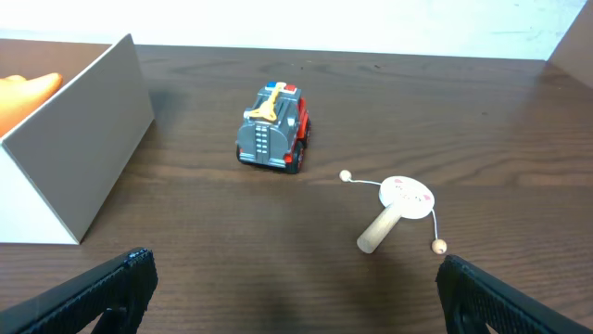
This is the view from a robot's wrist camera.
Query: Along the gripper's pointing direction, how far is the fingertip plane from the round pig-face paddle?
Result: About 6.5 inches
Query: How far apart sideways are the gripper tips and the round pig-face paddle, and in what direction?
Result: 4.0 inches to the right
